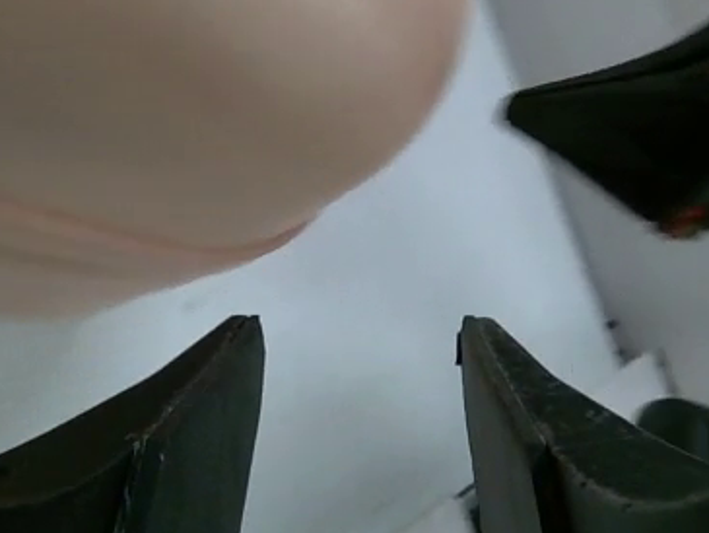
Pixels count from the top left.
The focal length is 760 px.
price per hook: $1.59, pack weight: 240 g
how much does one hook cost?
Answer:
one hook costs $1.59.
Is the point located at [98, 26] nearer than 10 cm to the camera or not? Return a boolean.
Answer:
false
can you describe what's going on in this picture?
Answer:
two dark gripper fingers reach in from the bottom over a plain whitish surface. a big, smooth, beige rounded thing fills the upper left, very close to the camera. on the right there's a blurry black pointed shape with a bit of orange-red, plus some unclear dark and white things lower down.
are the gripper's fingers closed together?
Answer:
no, they're apart
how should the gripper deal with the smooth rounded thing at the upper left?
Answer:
move in slowly and grip it gently, since its curved surface could slip.
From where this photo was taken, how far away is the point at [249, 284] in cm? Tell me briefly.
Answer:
The point at [249, 284] sits 45.0 cm from the camera.
